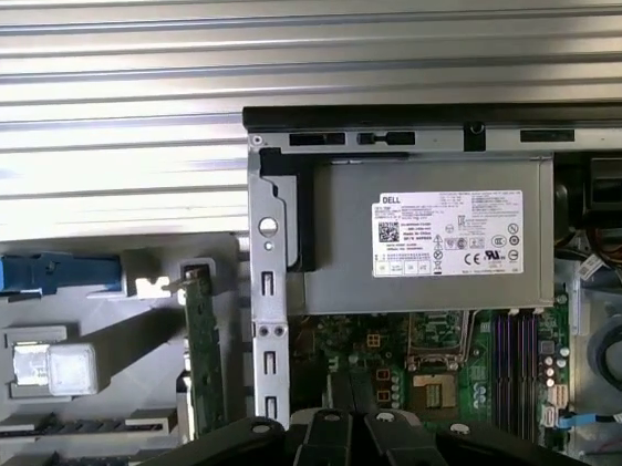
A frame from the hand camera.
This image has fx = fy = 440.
Question: Suppose the green card at pixel (201, 351) is dragged straight away from the power supply. Which way does it move in the camera's view, right or left?
Answer: Left

Question: When the silver chip at pixel (59, 366) and the power supply are slid together sideways, which edge of the power supply makes contact, left or right?
Answer: Left

Question: If the camera turned toward the ram and badly overshot, from which edge of the view would the ram leave, left or right?
Answer: Right

Question: Of the ram or the green card at pixel (201, 351), which would a right-moving sweep hit last?
Answer: The green card

Question: Does reaching the silver chip at pixel (59, 366) with the camera take a longer move than reaching the ram?
Answer: No

Question: Taking image rows numbered from the bottom, is the row of the silver chip at pixel (59, 366) minus the row of the power supply negative or positive?
Answer: Negative

